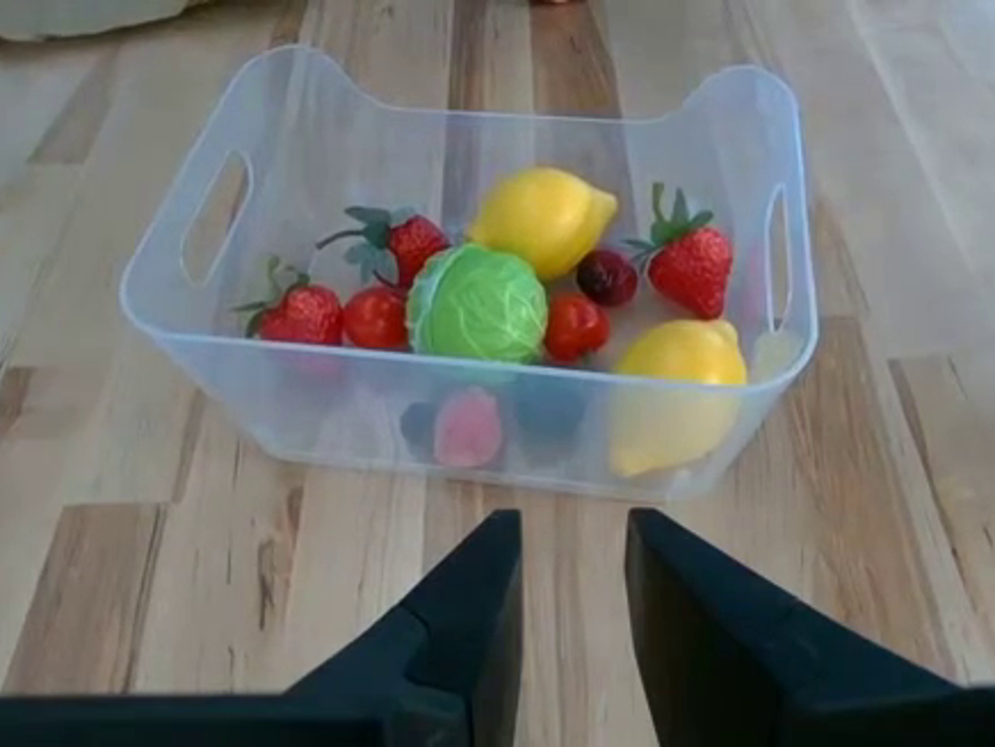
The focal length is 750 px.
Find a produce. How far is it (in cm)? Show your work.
Position in the image: (542, 218)
Opposite edges: (492, 189), (591, 246)
Apparent span = √((591 - 492)² + (246 - 189)²) = 114 px
Physical span ≈ 4.5 cm
Depth = focal length · physical span / apparent span = 750 · 4.5 / 114 = 29.6 cm
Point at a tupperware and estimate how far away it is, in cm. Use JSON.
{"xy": [329, 149], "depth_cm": 32.4}
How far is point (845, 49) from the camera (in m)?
0.40
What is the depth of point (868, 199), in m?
0.34
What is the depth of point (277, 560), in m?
0.25
